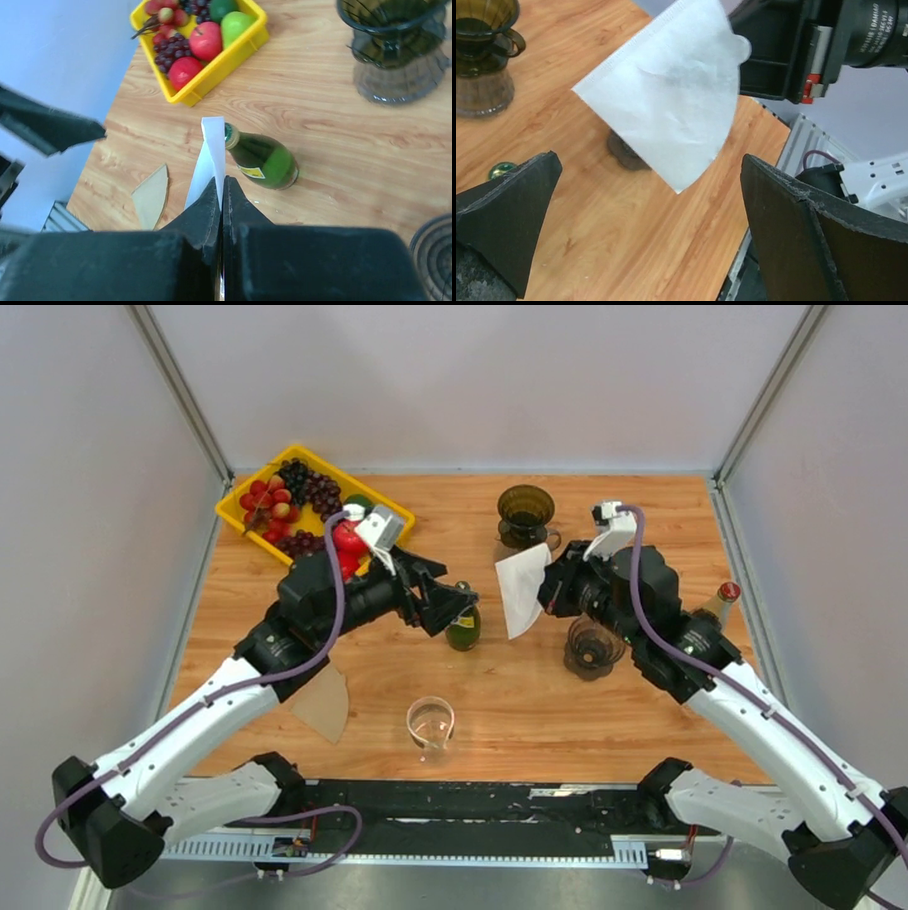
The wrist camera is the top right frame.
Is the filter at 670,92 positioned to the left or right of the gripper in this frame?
right
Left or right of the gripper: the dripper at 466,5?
left
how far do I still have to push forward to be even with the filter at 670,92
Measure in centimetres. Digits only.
7.7
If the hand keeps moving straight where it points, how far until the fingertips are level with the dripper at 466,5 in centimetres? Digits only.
27.7
